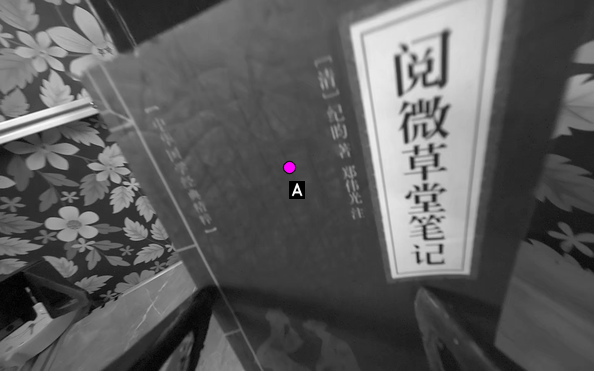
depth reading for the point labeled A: 7 cm
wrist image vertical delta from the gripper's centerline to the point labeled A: 6 cm up
